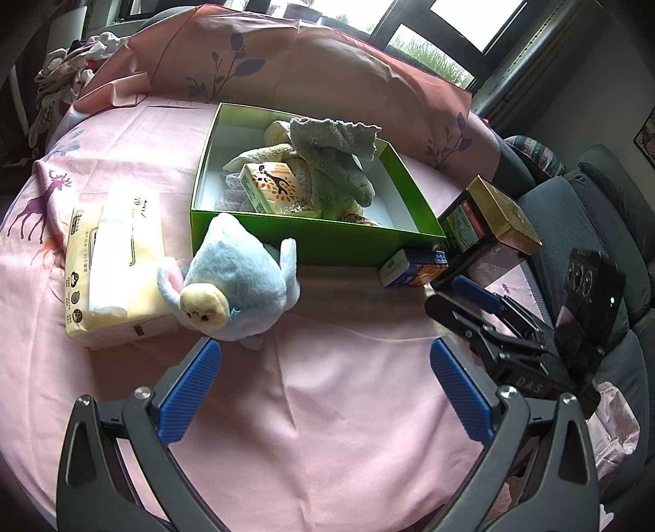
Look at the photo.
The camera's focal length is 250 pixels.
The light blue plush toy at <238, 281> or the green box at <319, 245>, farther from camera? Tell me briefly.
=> The farther one is the green box.
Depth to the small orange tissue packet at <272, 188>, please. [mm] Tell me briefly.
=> Maybe 216 mm.
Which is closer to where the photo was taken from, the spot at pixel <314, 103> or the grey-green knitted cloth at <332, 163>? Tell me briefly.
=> The grey-green knitted cloth at <332, 163> is closer.
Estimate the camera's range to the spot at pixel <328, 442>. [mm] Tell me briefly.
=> Its depth is about 166 mm.
